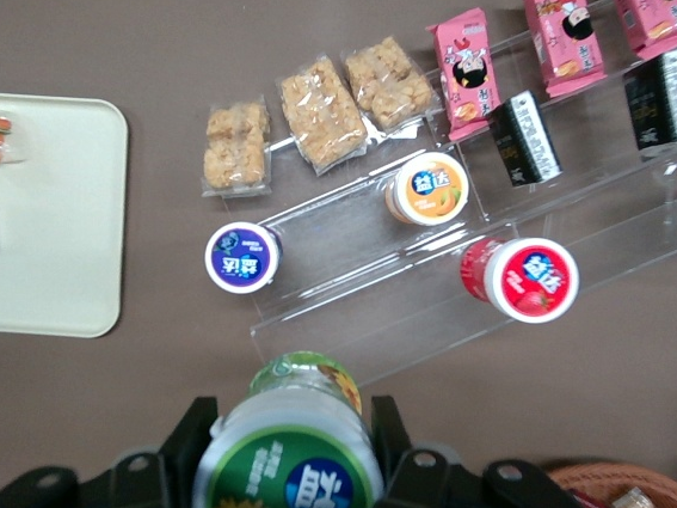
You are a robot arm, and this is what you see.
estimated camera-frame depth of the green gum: 124 millimeters
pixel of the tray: (45,219)
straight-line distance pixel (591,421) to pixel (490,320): 171 millimeters
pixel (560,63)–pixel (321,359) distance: 409 millimeters
